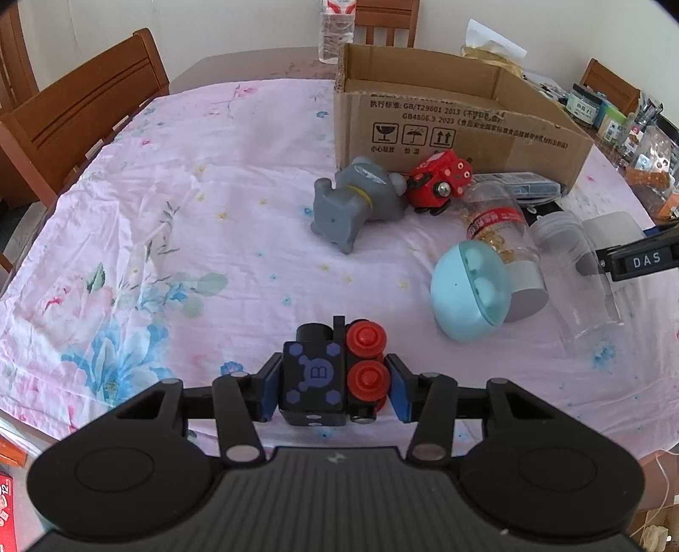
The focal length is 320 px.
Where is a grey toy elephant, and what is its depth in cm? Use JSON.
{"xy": [366, 192], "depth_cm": 20.3}
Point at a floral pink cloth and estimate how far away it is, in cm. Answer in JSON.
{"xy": [182, 261], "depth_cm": 20.4}
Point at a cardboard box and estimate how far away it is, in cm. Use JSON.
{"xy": [404, 104], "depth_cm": 20.8}
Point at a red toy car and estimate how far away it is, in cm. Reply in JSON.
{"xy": [439, 179], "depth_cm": 20.3}
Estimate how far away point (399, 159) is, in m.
0.251
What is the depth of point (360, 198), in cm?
19.3
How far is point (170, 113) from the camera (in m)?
0.357
